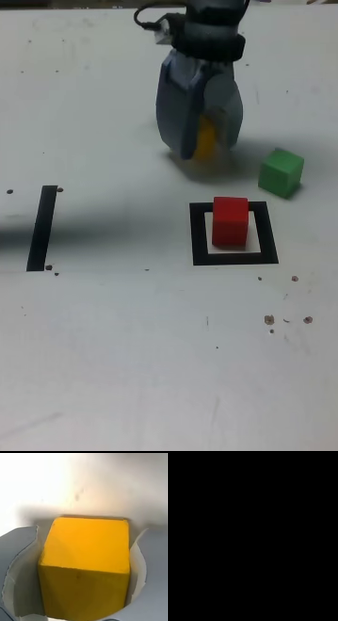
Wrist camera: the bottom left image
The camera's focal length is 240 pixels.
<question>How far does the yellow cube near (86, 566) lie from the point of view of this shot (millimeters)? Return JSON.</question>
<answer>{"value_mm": 104}</answer>
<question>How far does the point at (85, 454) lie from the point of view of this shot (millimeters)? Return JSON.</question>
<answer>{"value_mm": 123}</answer>
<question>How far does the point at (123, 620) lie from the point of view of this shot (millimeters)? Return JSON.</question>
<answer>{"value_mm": 64}</answer>
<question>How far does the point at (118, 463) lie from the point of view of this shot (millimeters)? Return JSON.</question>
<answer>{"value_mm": 125}</answer>
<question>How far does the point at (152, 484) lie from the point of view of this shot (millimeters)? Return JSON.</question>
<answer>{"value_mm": 129}</answer>
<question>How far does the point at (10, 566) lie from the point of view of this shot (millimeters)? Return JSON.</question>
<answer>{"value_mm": 87}</answer>
